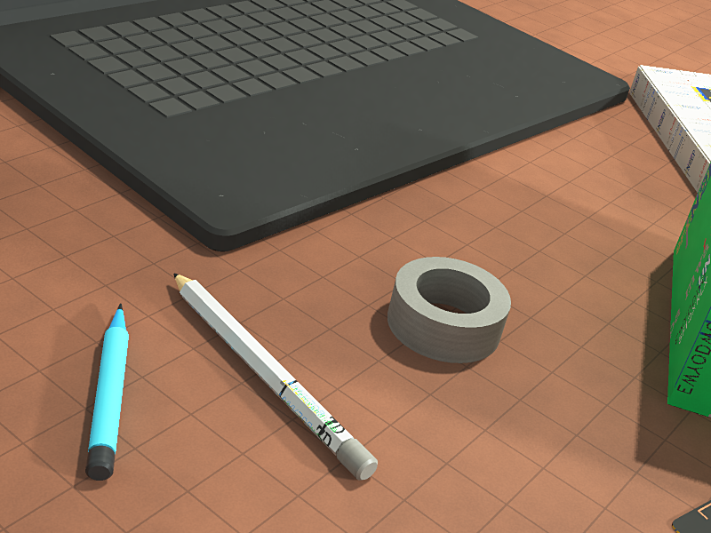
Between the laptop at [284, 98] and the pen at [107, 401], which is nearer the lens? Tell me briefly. The pen is nearer.
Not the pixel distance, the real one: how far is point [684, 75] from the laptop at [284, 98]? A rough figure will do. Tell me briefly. Looks like 29 cm.
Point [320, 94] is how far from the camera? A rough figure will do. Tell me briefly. I'd say 59 cm.
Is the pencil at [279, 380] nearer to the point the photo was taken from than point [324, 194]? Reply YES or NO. YES.
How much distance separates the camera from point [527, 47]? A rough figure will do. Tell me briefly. I'd estimate 71 cm.
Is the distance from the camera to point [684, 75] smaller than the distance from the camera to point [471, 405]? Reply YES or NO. NO.
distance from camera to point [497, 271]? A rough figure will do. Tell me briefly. Its depth is about 49 cm.
